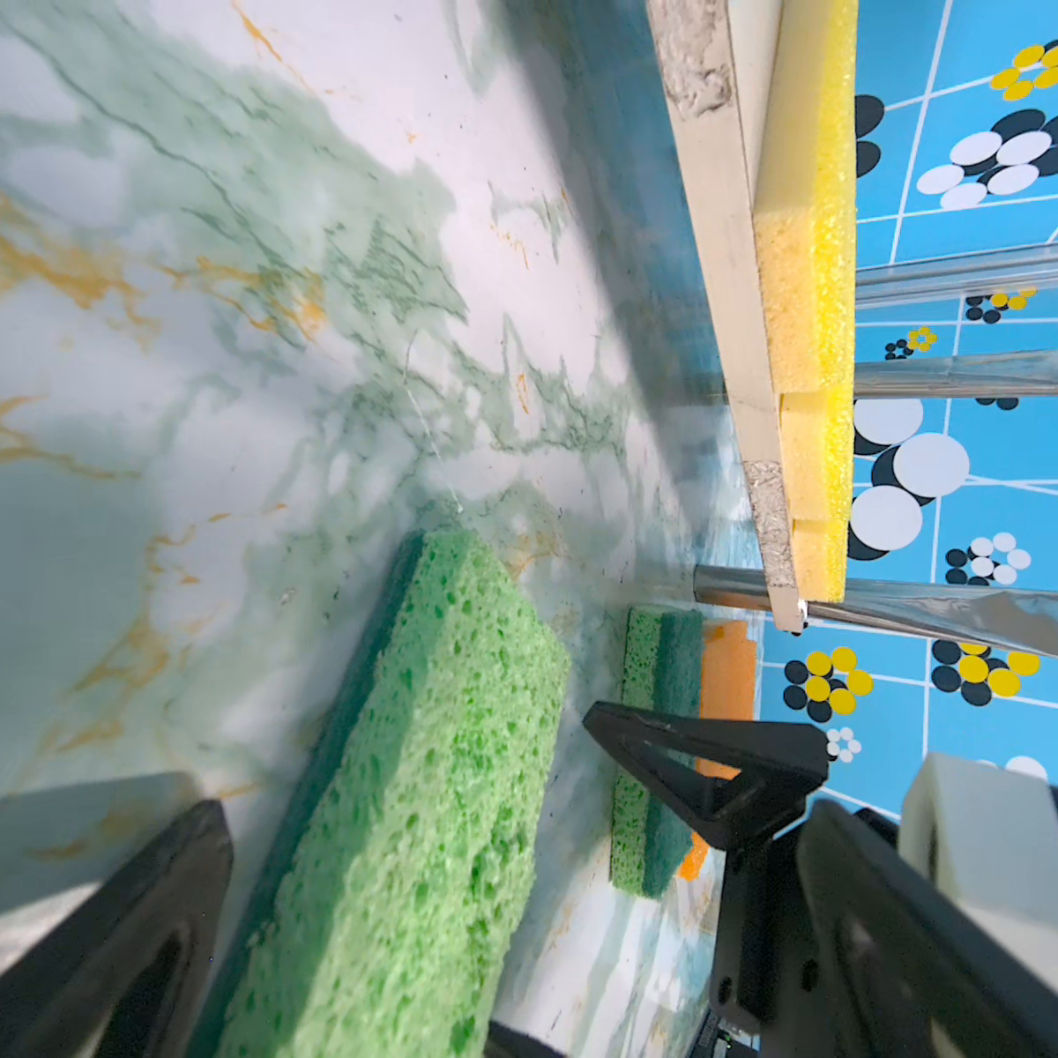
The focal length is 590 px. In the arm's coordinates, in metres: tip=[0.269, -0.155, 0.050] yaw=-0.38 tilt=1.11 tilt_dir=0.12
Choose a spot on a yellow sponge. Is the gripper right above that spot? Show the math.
Yellow sponge: at (805, 178)
Spot straight below the gripper: (366, 787)
Offset right in the picture ~ 0.089 m
Offset up in the picture ~ 0.125 m
Picture right, in the arm's axes = (cos(yaw), sin(yaw)) = (cos(-0.38), sin(-0.38)) = (0.929, -0.371)
Picture up, in the arm's axes = (-sin(yaw), cos(yaw)) = (0.371, 0.929)
Move = offset right * picture right + offset up * picture up = 0.089 * (0.929, -0.371) + 0.125 * (0.371, 0.929) = (0.129, 0.083) m
New position = tip + move = (0.269, -0.155) + (0.129, 0.083) = (0.398, -0.072) m
Length of the move = sqrt(0.129**2 + 0.083**2) = 0.153 m
Lined up (within 0.02 m)? 0.153 >= 0.02, so no
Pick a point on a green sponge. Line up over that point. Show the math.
Green sponge: at (376, 949)
Spot straight below the gripper: (366, 787)
Offset right in the picture ~ -0.003 m
Offset up in the picture ~ -0.024 m
Picture right, in the arm's axes = (cos(yaw), sin(yaw)) = (cos(-0.38), sin(-0.38)) = (0.929, -0.371)
Picture up, in the arm's axes = (-sin(yaw), cos(yaw)) = (0.371, 0.929)
Move = offset right * picture right + offset up * picture up = -0.003 * (0.929, -0.371) + (-0.024) * (0.371, 0.929) = (-0.012, -0.021) m
New position = tip + move = (0.269, -0.155) + (-0.012, -0.021) = (0.257, -0.176) m
Length of the move = sqrt((-0.012)**2 + (-0.021)**2) = 0.024 m
Lined up already (within 0.02 m)? 0.024 >= 0.02, so no
